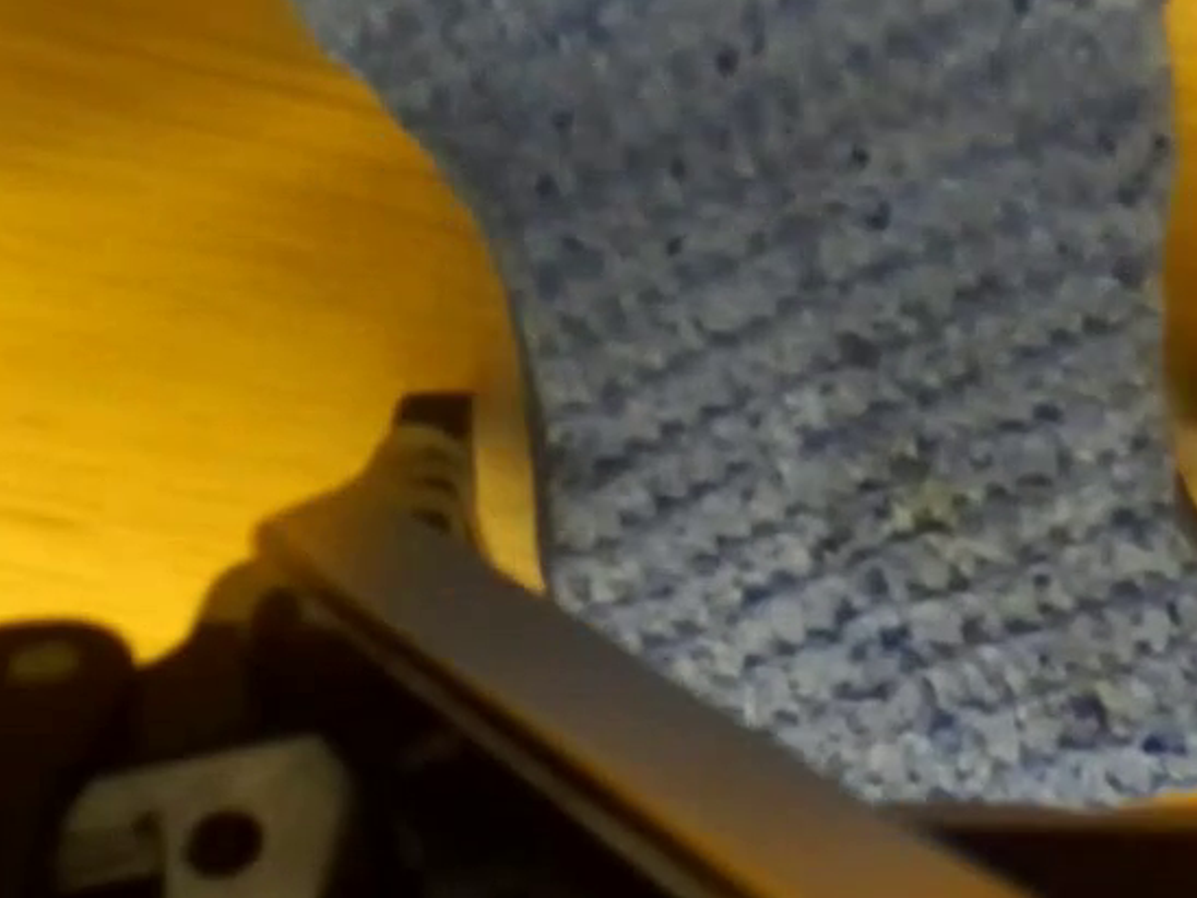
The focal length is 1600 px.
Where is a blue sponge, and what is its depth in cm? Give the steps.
Pixel: (835, 175)
Opposite edges: (535, 451), (1175, 164)
Size in the image = sqrt((1175 - 535)^2 + (451 - 164)^2) = 701 px
Physical size ≈ 6.2 cm
Depth = focal length * physical size / size in the image = 1600 * 6.2 / 701 = 14.2 cm
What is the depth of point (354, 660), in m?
0.105
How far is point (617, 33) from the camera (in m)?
0.130
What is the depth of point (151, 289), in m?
0.156
